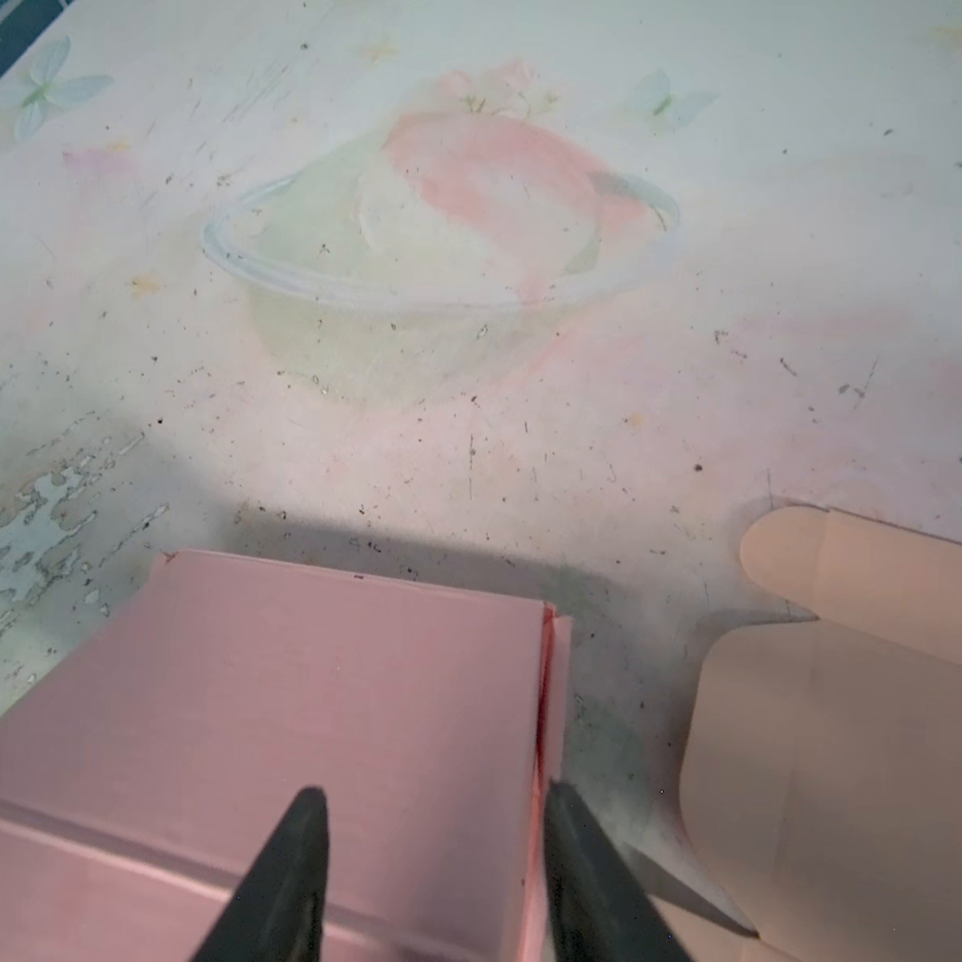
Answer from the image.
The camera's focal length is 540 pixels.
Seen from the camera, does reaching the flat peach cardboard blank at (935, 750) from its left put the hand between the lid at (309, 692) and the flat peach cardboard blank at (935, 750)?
yes
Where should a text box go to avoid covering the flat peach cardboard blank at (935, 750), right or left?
left
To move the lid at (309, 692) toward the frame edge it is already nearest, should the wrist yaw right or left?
right
